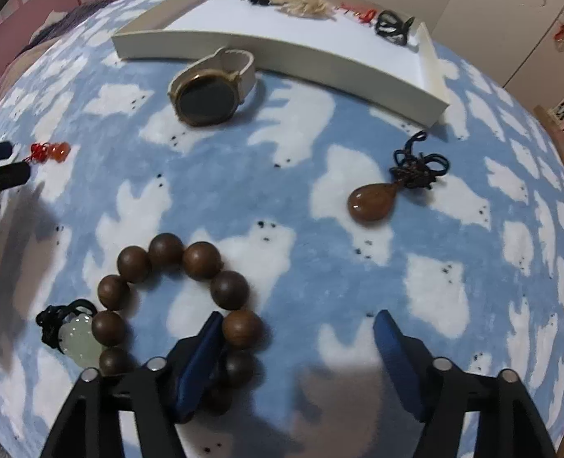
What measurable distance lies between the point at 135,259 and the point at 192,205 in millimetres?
44

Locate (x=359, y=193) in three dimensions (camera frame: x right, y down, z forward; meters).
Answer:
(0.045, -0.021, 0.141)

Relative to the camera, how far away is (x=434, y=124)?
18.7cm

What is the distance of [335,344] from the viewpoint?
0.384 ft

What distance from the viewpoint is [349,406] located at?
10.5 centimetres

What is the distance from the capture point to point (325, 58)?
15.7cm

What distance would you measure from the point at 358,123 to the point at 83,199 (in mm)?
201

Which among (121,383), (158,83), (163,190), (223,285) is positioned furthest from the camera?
(158,83)

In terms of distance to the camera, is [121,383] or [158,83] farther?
[158,83]

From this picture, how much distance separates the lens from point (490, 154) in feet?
0.61

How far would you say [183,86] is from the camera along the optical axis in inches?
5.11

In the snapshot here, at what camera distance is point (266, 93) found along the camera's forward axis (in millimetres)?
173

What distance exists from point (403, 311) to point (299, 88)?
17.6cm

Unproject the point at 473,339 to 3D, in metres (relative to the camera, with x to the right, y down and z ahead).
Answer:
(0.128, 0.072, 0.121)

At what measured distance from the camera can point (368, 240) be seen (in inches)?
5.46

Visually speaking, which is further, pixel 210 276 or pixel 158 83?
pixel 158 83

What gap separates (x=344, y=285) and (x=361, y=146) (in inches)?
3.81

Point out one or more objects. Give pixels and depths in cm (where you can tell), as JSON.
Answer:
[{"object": "brown wooden bead bracelet", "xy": [166, 288]}, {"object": "brown teardrop pendant", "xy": [374, 202], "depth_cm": 13.9}, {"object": "beige watch", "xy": [209, 90], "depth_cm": 13.7}, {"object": "pale jade charm", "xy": [77, 338]}]
